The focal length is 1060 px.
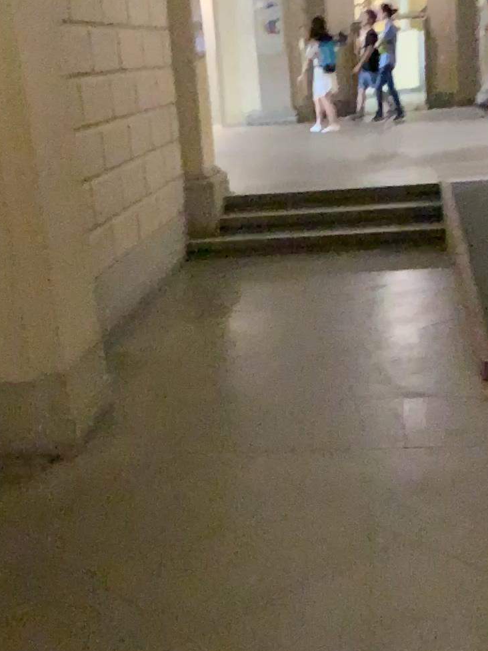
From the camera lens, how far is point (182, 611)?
9.82ft

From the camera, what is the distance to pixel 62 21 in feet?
14.7

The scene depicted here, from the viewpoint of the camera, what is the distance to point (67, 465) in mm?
4143

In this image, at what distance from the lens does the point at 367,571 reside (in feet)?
10.2

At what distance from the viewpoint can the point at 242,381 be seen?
16.3 feet

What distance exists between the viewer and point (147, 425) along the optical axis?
4502 millimetres

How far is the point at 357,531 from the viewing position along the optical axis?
339cm

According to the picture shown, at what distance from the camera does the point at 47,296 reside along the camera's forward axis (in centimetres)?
420
